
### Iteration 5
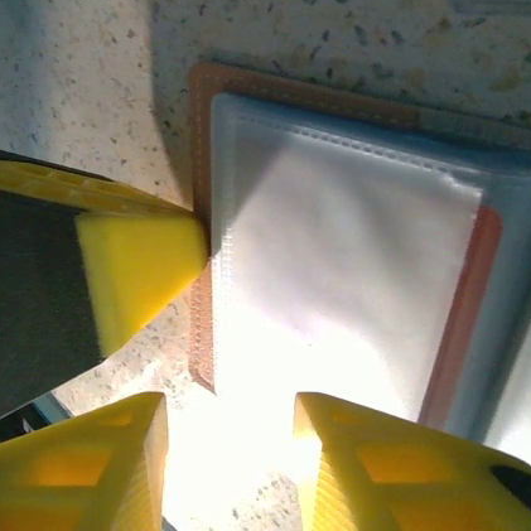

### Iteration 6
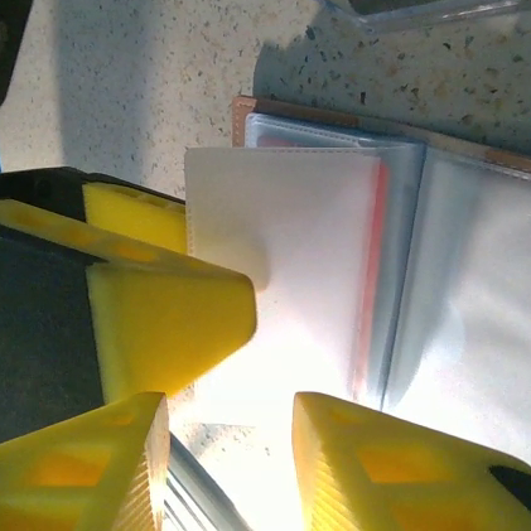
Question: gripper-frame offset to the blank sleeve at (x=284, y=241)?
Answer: Right 2 cm, up 1 cm and forward 5 cm

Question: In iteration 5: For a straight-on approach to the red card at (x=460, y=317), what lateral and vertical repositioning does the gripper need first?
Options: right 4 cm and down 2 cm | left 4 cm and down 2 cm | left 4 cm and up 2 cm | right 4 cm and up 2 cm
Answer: right 4 cm and up 2 cm

